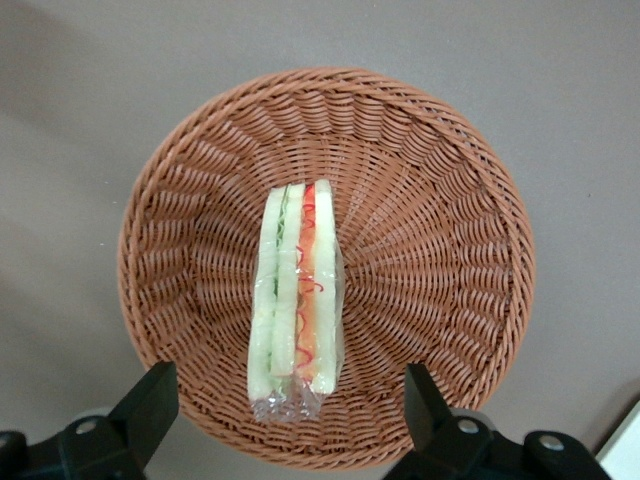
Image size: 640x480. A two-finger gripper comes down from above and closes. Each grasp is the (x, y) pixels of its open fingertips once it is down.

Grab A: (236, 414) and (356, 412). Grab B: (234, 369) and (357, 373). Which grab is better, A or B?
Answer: B

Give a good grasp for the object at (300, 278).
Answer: [[226, 316], [362, 308]]

